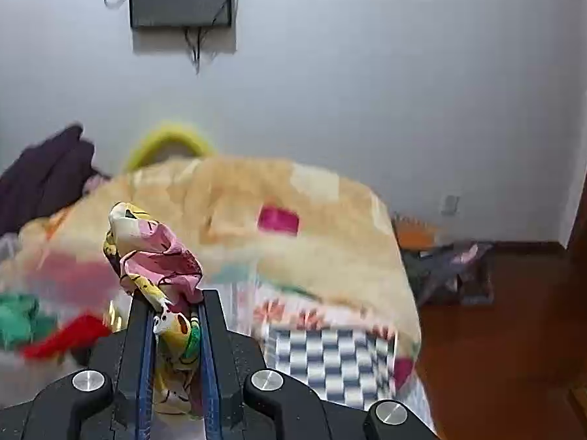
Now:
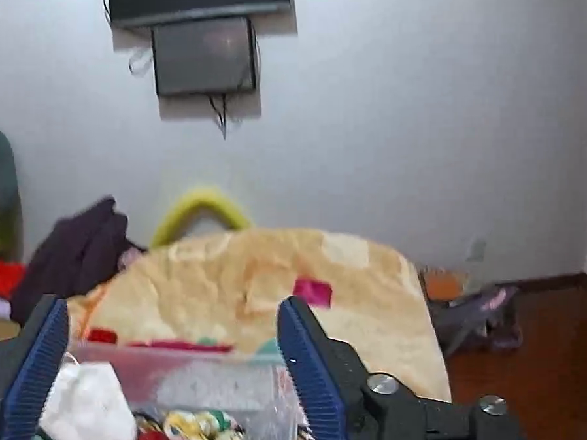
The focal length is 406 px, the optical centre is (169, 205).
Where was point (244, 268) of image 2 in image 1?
[209, 193]
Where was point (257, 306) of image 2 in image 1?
[221, 229]
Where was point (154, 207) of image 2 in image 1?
[123, 139]
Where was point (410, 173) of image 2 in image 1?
[385, 120]
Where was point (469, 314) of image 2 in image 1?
[440, 266]
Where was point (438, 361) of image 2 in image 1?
[408, 297]
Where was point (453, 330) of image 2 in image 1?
[423, 280]
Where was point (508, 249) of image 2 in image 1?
[482, 207]
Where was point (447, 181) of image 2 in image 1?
[423, 132]
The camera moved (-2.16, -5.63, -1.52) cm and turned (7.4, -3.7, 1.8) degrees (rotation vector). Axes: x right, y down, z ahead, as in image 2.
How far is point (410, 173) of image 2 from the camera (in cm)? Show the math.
Match in image 1: (385, 120)
Lens distortion: too large to triangulate
Depth by eye ~ 147.3 cm
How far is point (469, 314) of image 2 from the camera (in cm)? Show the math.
Match in image 1: (440, 266)
Lens distortion: too large to triangulate
Depth by eye ~ 113.4 cm
